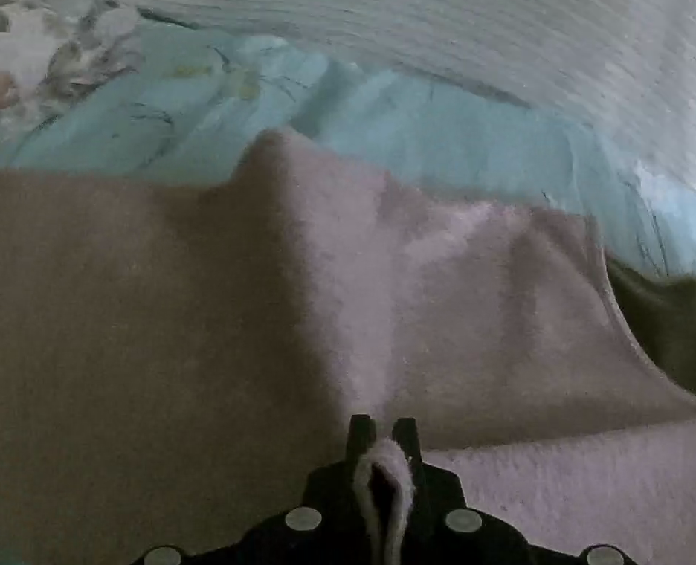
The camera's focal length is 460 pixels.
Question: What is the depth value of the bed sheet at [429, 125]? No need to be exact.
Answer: I'd estimate 305 millimetres.

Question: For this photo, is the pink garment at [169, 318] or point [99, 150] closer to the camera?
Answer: The pink garment at [169, 318] is closer to the camera.

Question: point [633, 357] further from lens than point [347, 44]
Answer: no

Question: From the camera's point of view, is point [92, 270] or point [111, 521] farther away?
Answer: It would be point [92, 270].

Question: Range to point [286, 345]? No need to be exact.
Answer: Around 163 millimetres.

